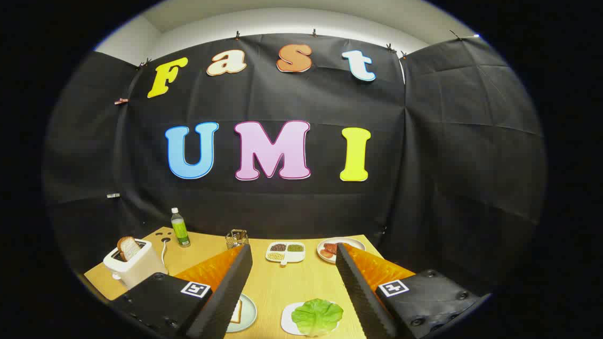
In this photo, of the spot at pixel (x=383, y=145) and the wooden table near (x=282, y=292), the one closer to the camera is the wooden table near (x=282, y=292).
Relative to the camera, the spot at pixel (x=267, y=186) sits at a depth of 0.85 metres.
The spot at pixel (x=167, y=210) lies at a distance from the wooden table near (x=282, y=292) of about 0.86 metres.
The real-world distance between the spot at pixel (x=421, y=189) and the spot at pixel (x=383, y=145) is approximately 0.37 metres.
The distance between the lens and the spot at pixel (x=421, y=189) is 0.83 metres.
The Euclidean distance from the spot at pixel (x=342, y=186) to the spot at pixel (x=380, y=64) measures 0.99 metres.
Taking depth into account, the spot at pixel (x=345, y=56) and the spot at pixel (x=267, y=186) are 1.02 metres apart.
